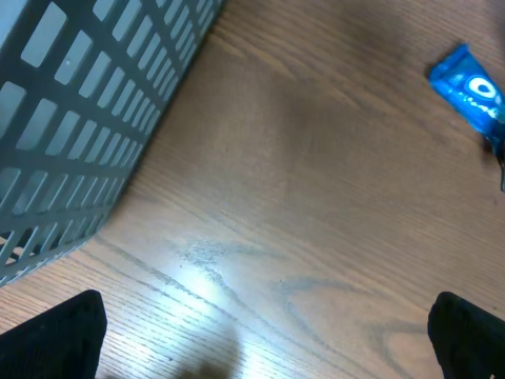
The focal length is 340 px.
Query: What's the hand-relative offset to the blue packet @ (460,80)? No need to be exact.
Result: Right: 21 cm, up: 2 cm, forward: 30 cm
